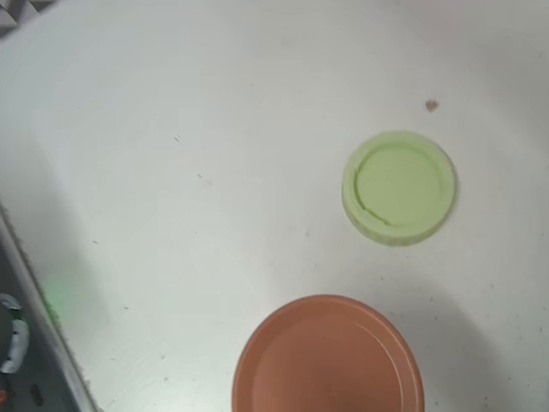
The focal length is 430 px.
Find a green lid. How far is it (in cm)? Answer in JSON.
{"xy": [401, 183], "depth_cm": 32.1}
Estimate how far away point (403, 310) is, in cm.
29.6
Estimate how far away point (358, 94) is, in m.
0.358
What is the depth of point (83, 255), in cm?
33.8
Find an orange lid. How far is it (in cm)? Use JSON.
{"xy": [302, 408], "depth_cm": 19.1}
